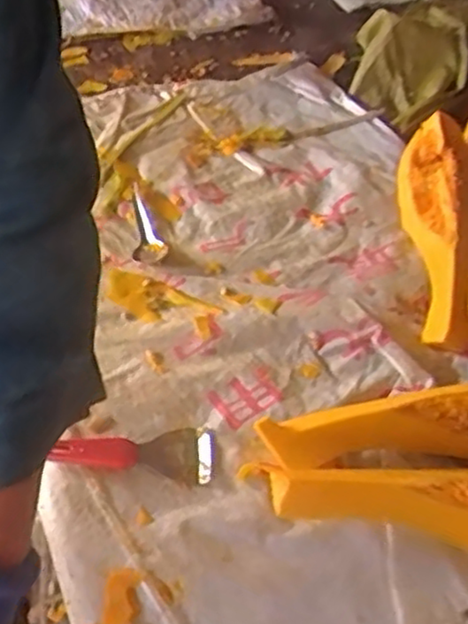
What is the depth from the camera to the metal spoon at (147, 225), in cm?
88.0
